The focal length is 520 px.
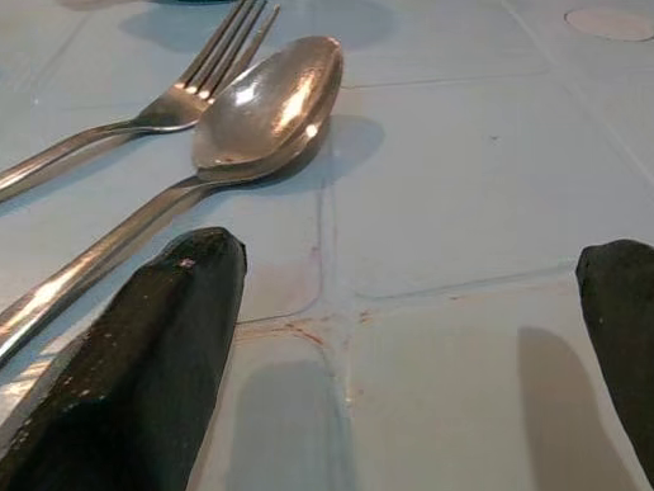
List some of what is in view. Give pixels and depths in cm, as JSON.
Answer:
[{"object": "spoon", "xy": [261, 94], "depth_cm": 15.5}]

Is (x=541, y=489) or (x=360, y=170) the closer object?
(x=541, y=489)

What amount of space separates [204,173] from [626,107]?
16.8 centimetres

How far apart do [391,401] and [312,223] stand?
0.058 m

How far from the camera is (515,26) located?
0.259 m

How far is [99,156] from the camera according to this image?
16.8cm

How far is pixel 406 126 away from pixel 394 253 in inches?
2.59

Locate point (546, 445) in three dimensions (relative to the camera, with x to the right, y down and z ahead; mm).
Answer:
(44, 40, 101)

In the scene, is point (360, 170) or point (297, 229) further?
point (360, 170)

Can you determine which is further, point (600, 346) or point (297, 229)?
point (297, 229)

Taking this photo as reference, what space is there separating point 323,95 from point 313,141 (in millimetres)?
19

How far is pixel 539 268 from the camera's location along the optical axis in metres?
0.136

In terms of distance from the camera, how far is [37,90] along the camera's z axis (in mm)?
198

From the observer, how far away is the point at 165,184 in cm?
15.8

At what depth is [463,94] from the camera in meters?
0.203

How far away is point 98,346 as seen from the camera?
6.4cm

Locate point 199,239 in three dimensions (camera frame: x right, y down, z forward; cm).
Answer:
(-2.3, -0.1, 9.2)

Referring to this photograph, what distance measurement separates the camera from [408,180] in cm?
16.3
